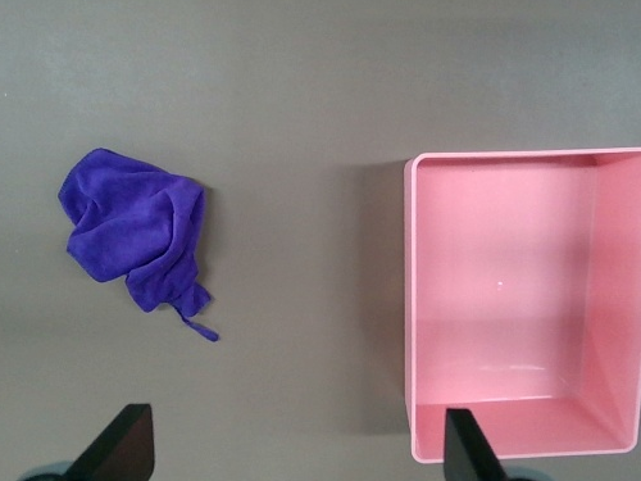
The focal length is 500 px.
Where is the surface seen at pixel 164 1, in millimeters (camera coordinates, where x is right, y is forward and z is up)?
(-163, 520, 250)

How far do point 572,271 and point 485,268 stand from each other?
0.346 feet

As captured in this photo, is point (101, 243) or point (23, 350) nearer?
point (101, 243)

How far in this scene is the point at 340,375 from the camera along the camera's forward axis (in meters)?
0.602

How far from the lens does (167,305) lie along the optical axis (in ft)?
1.924

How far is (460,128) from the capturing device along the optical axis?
54.4 centimetres

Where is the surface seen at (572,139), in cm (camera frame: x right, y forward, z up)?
(28.3, 54.5, 11.4)

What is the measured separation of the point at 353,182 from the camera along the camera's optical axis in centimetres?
55.6

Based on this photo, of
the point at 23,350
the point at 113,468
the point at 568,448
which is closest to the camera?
the point at 113,468

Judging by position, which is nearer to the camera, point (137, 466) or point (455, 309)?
point (137, 466)

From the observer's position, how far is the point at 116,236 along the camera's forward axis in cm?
53.6

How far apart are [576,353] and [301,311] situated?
0.339m

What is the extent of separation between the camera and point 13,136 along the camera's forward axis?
0.548 m

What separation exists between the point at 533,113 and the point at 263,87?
0.982 ft

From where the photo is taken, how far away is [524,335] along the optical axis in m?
0.589

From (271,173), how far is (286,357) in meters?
0.219

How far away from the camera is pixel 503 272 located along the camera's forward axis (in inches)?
22.62

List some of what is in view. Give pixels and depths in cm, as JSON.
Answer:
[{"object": "empty pink bin", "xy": [410, 299], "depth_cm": 50.7}]
